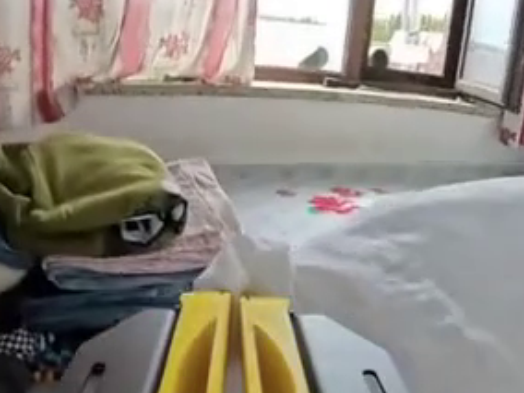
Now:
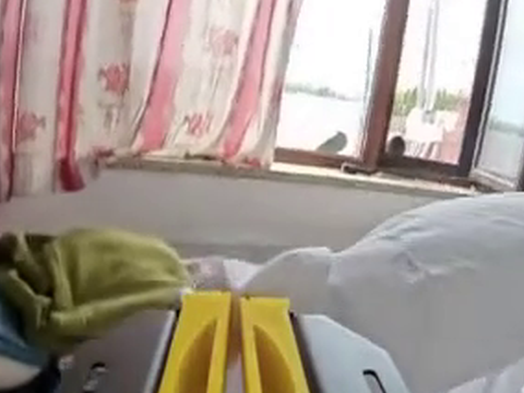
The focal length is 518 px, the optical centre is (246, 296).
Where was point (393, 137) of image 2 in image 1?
[375, 51]
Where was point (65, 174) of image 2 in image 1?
[44, 105]
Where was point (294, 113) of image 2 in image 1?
[272, 36]
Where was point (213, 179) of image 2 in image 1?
[194, 99]
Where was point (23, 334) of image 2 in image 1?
[4, 235]
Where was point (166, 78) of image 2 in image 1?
[139, 2]
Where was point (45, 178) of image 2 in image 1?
[24, 110]
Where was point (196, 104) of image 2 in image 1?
[171, 25]
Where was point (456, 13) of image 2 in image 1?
out of view
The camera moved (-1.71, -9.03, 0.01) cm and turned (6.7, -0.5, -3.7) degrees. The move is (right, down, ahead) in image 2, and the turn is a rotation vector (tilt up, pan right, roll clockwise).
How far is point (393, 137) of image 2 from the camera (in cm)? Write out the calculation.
In image 1: (375, 51)
Lens distortion: too large to triangulate
Estimated depth ~ 258.6 cm
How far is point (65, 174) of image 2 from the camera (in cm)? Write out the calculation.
In image 1: (44, 105)
Lens distortion: too large to triangulate
Estimated depth ~ 191.5 cm
